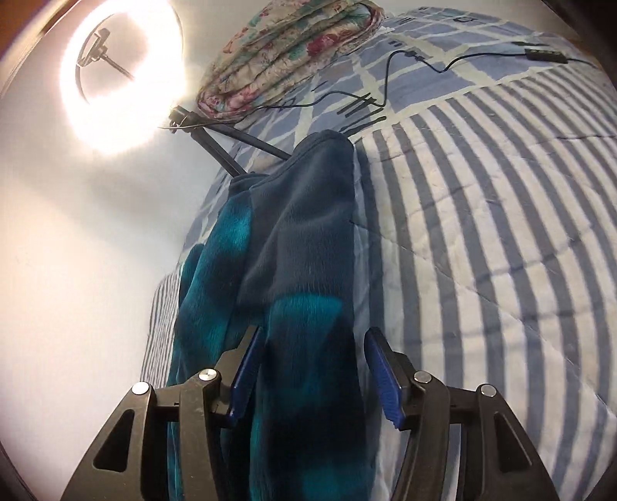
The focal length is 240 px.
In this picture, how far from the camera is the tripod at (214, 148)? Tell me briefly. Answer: Somewhere near 29.4 cm.
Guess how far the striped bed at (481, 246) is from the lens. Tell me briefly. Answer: Estimated at 10.3 cm.
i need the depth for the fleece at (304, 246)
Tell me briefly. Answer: 13.0 cm from the camera.
